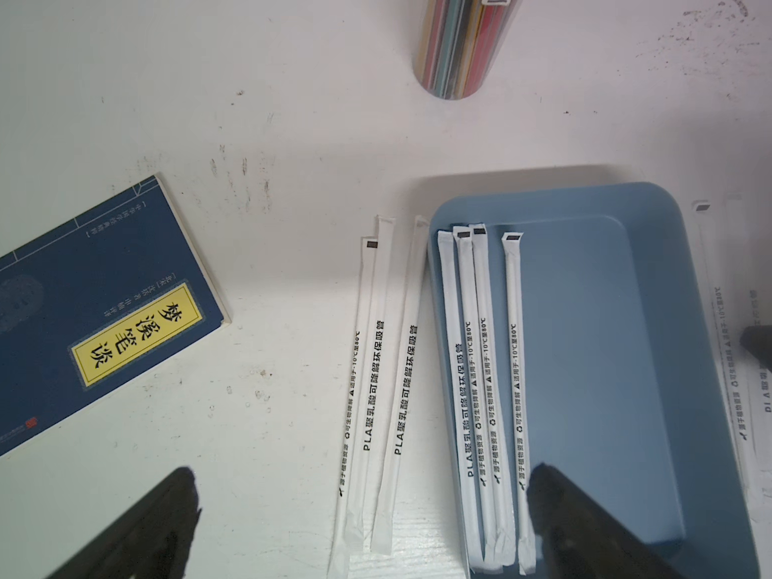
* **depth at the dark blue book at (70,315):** 0.249 meters
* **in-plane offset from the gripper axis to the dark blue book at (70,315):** left 0.224 meters and down 0.037 meters
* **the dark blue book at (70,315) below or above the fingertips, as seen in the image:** above
